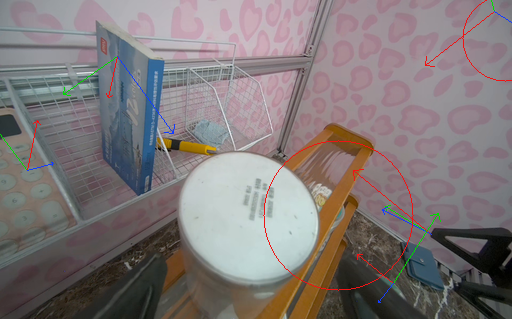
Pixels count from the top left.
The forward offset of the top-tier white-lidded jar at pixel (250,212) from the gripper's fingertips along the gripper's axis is 1.1 cm.
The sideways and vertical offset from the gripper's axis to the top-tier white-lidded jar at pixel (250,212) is 0.0 cm to the left and 2.1 cm up.
